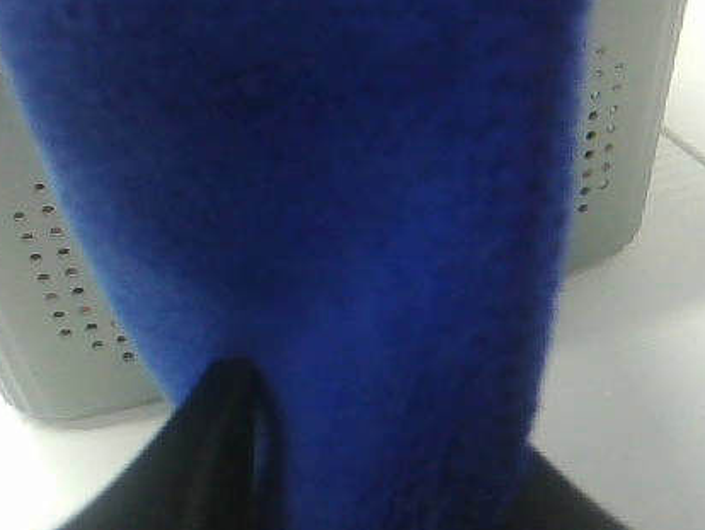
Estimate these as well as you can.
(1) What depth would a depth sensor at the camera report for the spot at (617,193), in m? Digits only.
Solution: 0.387
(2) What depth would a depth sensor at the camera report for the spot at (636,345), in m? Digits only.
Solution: 0.381
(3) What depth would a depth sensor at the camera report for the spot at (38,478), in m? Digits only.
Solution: 0.356
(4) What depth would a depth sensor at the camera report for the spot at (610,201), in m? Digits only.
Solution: 0.388
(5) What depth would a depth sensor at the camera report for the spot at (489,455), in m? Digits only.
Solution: 0.091
